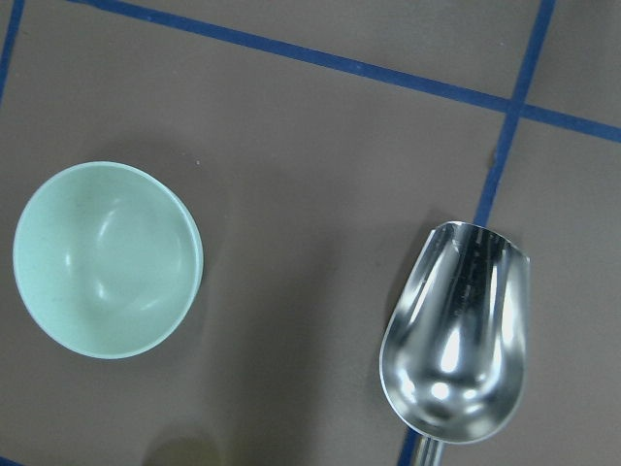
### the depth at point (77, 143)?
36.4 cm.

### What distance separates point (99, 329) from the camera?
33.8 cm.

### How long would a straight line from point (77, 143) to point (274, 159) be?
16.3 cm.

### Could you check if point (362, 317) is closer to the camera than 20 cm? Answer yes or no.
No.

